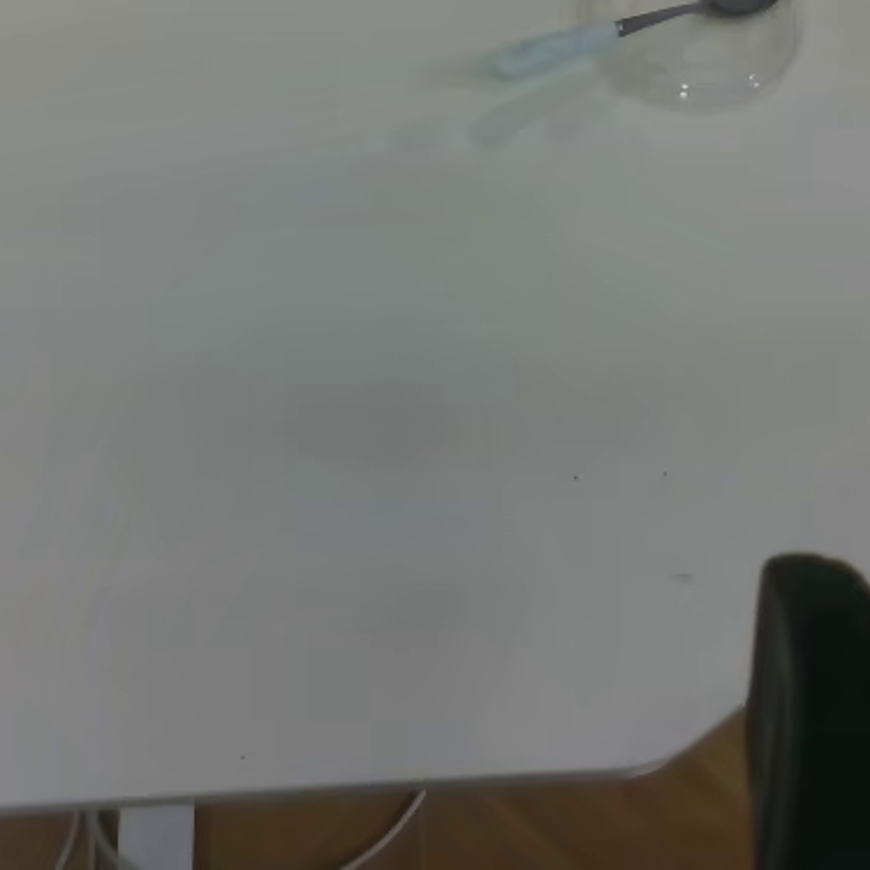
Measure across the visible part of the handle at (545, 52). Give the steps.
Actual span ≈ 5.1 cm
Opposite edges: (494, 70), (617, 27)
Apparent span = √((617 - 494)² + (70 - 27)²) = 130 px
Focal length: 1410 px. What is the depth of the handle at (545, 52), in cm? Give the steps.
Distance from the camera = focal length × actual span / apparent span = 1410 × 5.1 / 130 = 55.3 cm
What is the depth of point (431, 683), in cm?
45.2
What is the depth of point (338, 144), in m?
0.535
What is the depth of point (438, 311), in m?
0.507
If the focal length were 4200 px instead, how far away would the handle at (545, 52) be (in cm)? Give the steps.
Distance from the camera = focal length × actual span / apparent span = 4200 × 5.1 / 130 = 164.8 cm
